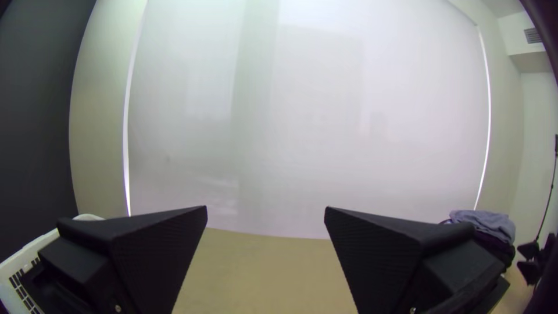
1. Of the two, the spot at pixel (x=257, y=282) and the spot at pixel (x=335, y=170), which one is farther back?
the spot at pixel (x=335, y=170)
2. between the spot at pixel (x=254, y=306) and the spot at pixel (x=365, y=64) which is further from camera
the spot at pixel (x=365, y=64)
3. From this vantage point, how far off is the spot at pixel (x=360, y=132)?
about 25.7 inches
